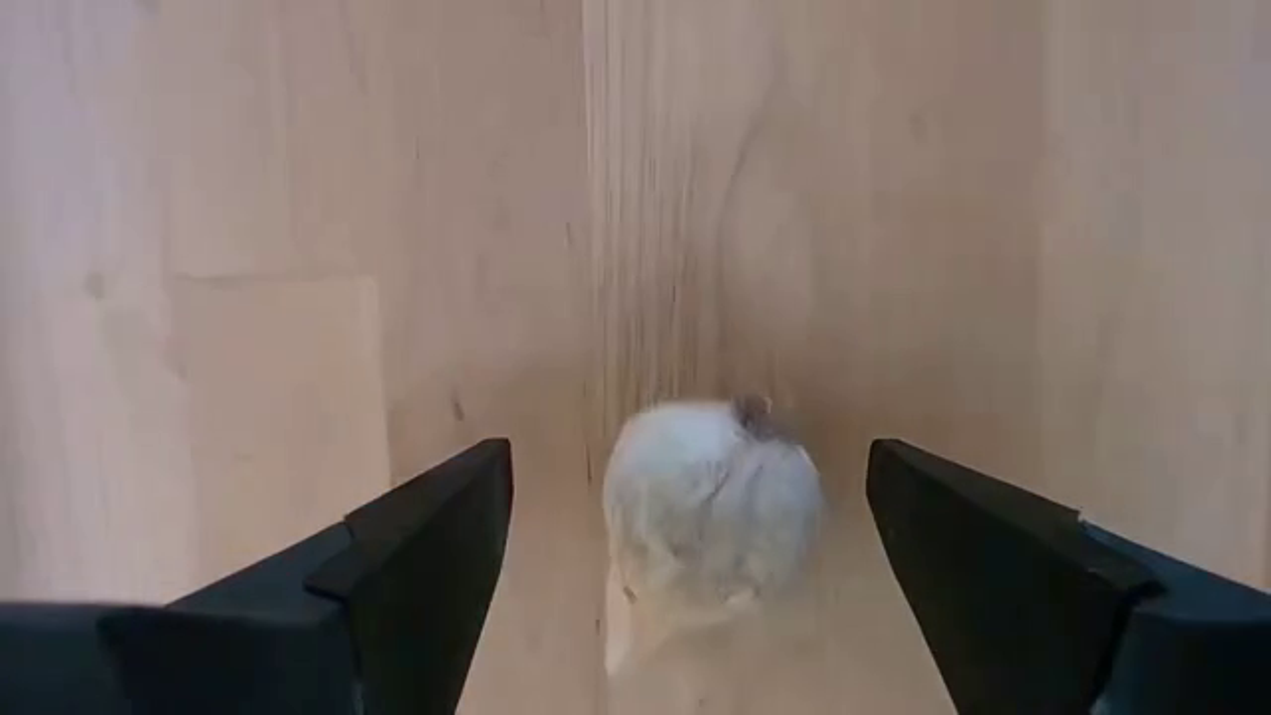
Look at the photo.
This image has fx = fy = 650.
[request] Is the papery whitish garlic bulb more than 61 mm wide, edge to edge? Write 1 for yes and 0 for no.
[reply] 0
